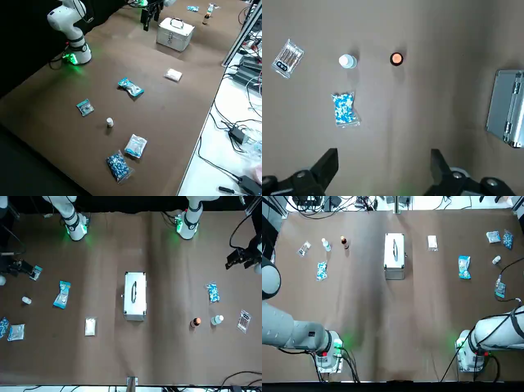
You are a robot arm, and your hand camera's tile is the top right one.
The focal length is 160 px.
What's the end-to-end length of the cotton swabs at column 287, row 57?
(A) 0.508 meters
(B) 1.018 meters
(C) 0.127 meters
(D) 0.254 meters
(C)
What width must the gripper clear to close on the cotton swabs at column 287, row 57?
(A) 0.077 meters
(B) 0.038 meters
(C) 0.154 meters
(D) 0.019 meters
(A)
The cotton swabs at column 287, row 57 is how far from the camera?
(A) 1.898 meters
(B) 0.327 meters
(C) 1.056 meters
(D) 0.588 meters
(D)
